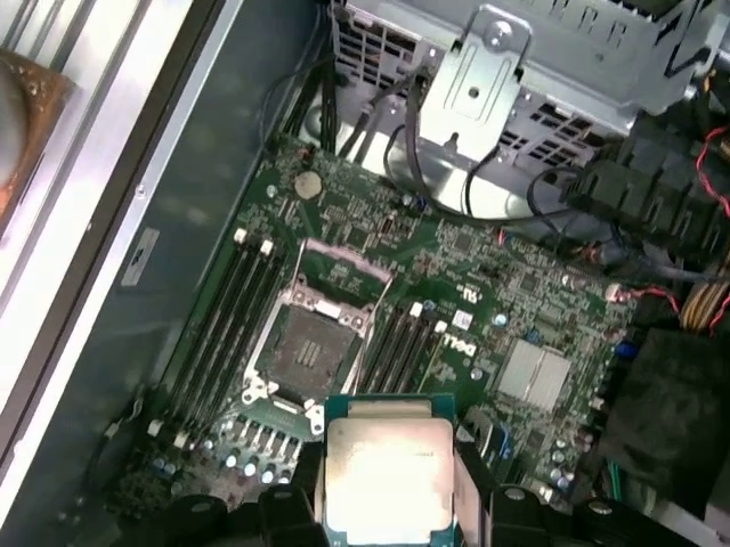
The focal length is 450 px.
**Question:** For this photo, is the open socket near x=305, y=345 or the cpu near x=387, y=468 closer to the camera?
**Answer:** cpu

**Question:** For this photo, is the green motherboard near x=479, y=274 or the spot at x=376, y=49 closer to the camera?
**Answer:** spot at x=376, y=49

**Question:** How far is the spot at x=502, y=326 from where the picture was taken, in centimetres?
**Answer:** 34.1

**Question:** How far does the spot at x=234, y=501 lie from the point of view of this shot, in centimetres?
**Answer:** 32.9

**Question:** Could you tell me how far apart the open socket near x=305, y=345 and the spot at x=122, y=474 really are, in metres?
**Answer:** 0.163

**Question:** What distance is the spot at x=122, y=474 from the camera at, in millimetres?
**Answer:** 327

